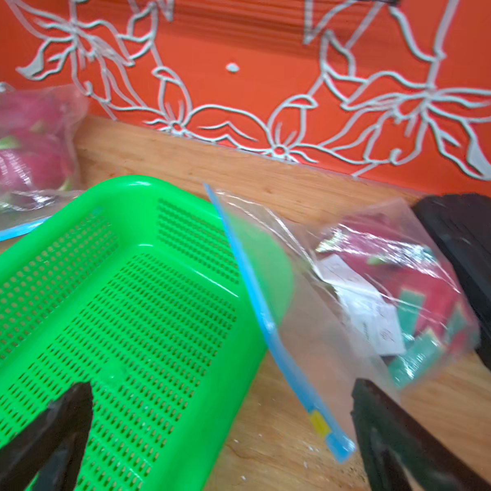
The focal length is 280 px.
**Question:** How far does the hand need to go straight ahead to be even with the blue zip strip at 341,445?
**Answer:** 4.2 cm.

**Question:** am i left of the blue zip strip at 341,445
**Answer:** Yes.

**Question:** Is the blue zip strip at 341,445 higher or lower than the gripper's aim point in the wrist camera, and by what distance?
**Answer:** 10.5 cm down.

